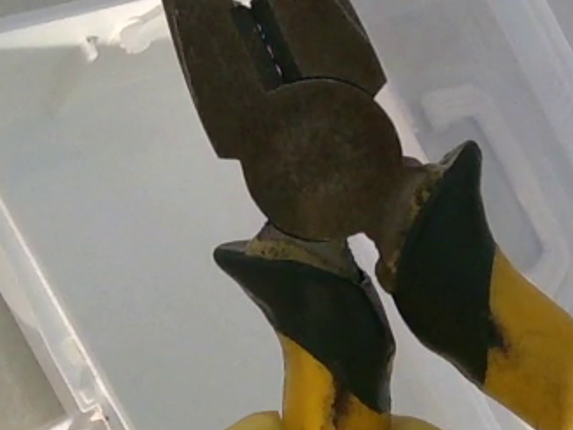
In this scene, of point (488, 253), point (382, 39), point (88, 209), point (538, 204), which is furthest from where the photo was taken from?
point (538, 204)

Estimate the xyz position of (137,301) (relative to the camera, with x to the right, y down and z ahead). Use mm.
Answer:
(-57, 33, 272)

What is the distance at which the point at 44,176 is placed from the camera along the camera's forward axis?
0.267 m

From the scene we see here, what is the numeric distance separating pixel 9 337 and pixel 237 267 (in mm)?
193

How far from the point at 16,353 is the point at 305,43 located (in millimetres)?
204

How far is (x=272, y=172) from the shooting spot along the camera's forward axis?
81 mm

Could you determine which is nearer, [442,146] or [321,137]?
[321,137]

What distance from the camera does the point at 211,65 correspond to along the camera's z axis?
81mm

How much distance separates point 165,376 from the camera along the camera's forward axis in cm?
26.9

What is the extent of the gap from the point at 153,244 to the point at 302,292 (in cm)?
20.8

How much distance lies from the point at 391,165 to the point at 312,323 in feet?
0.067

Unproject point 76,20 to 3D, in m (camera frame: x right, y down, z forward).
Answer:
(-0.063, -0.059, 0.212)

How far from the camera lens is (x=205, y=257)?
0.291m

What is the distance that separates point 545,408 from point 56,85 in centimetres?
24.5

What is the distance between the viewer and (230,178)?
1.003ft

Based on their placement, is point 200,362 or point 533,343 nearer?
point 533,343

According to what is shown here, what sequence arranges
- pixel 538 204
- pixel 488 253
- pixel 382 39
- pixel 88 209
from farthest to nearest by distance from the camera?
pixel 538 204, pixel 382 39, pixel 88 209, pixel 488 253

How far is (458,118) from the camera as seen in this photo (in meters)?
0.387

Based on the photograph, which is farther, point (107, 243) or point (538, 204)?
point (538, 204)

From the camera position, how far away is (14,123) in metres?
0.267

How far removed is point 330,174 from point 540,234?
34.9cm

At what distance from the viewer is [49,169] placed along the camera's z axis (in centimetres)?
26.9

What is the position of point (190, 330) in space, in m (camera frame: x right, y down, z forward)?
(-0.038, 0.046, 0.279)
